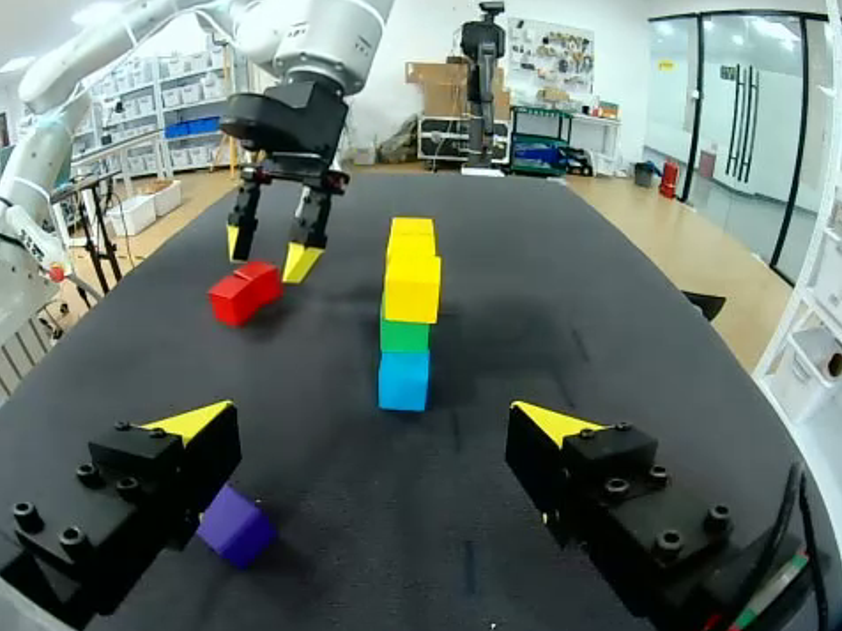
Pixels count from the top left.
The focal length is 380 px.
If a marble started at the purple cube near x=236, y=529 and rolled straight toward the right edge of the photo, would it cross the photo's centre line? yes
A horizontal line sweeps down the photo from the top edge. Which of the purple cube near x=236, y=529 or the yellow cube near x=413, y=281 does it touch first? the yellow cube
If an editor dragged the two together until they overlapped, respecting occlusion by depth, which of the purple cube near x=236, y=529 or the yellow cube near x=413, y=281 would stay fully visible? the purple cube
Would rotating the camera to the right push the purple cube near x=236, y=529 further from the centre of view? yes
